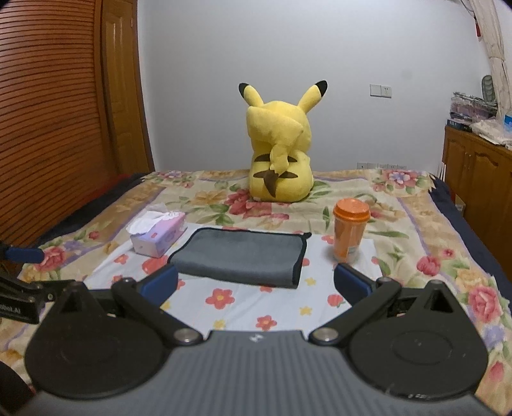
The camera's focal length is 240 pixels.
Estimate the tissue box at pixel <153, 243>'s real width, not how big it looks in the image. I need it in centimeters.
7.2
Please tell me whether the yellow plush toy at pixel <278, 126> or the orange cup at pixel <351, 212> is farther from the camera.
yellow plush toy
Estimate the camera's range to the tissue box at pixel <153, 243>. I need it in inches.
21.3
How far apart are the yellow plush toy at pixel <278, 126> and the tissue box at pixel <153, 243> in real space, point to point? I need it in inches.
20.0
